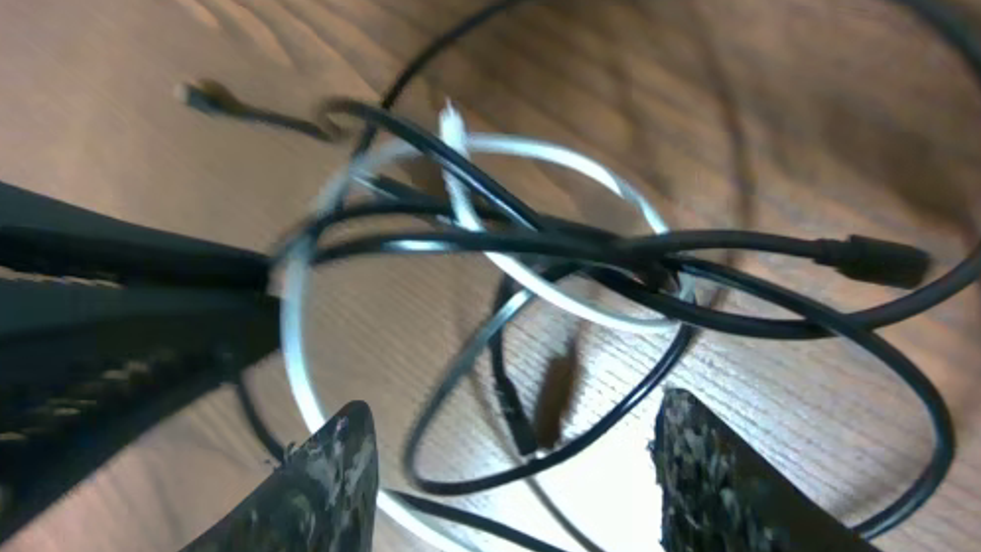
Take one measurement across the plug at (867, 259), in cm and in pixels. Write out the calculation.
True size ≈ 2.7 cm
Edges: (822, 251), (926, 270)
Size in pixels = sqrt((926 - 822)^2 + (270 - 251)^2) = 106 px
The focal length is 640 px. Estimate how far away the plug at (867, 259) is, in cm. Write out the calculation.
Depth = focal length * true size / size in pixels = 640 * 2.7 / 106 = 16.3 cm
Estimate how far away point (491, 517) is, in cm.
23.7
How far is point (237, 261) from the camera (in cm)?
15.1
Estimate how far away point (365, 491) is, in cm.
9.2
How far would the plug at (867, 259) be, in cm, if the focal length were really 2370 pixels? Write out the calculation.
Depth = focal length * true size / size in pixels = 2370 * 2.7 / 106 = 60.4 cm
